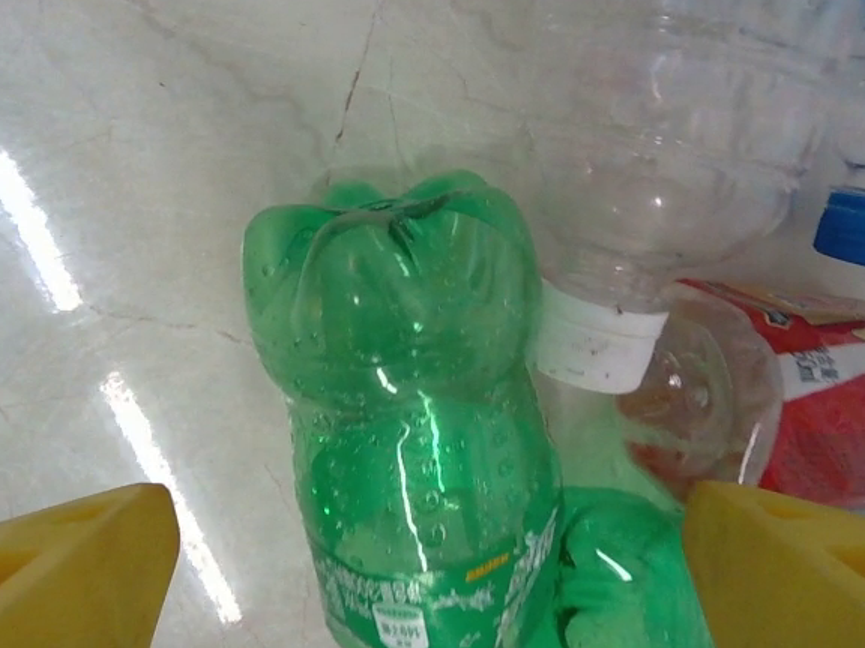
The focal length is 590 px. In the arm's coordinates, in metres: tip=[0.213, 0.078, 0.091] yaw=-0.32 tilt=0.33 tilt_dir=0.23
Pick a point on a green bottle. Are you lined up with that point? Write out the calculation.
Green bottle: pixel (394, 308)
Going straight down, the gripper lands at: (402, 457)
Error right in the image ≈ 0.000 m
Error up in the image ≈ 0.028 m
Image right, in the arm's axes = (cos(yaw), sin(yaw)) = (cos(-0.32), sin(-0.32)) = (0.949, -0.315)
Image up, in the arm's axes = (-sin(yaw), cos(yaw)) = (0.315, 0.949)
Move = error right * image right + error up * image up = 0.000 * (0.949, -0.315) + 0.028 * (0.315, 0.949) = (0.009, 0.027) m
Goal = tip + move = (0.213, 0.078) + (0.009, 0.027) = (0.222, 0.105) m
Distance to move = sqrt(0.009^2 + 0.027^2) = 0.028 m
Lined up (within 0.02 m)? 0.028 >= 0.02, so no
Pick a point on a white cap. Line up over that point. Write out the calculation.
White cap: pixel (593, 348)
Going straight down, the gripper lands at: (402, 457)
Error right in the image ≈ 0.048 m
Error up in the image ≈ 0.011 m
Image right, in the arm's axes = (cos(yaw), sin(yaw)) = (cos(-0.32), sin(-0.32)) = (0.949, -0.315)
Image up, in the arm's axes = (-sin(yaw), cos(yaw)) = (0.315, 0.949)
Move = error right * image right + error up * image up = 0.048 * (0.949, -0.315) + 0.011 * (0.315, 0.949) = (0.049, -0.005) m
Goal = tip + move = (0.213, 0.078) + (0.049, -0.005) = (0.262, 0.073) m
Distance to move = sqrt(0.049^2 + (-0.005)^2) = 0.049 m
Lined up before the move (within 0.02 m)? 0.049 >= 0.02, so no
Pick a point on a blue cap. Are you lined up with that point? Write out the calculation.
Blue cap: pixel (864, 230)
Going straight down, the gripper lands at: (402, 457)
Error right in the image ≈ 0.131 m
Error up in the image ≈ 0.031 m
Image right, in the arm's axes = (cos(yaw), sin(yaw)) = (cos(-0.32), sin(-0.32)) = (0.949, -0.315)
Image up, in the arm's axes = (-sin(yaw), cos(yaw)) = (0.315, 0.949)
Move = error right * image right + error up * image up = 0.131 * (0.949, -0.315) + 0.031 * (0.315, 0.949) = (0.134, -0.012) m
Goal = tip + move = (0.213, 0.078) + (0.134, -0.012) = (0.347, 0.066) m
Distance to move = sqrt(0.134^2 + (-0.012)^2) = 0.135 m
Lined up (within 0.02 m)? 0.135 >= 0.02, so no
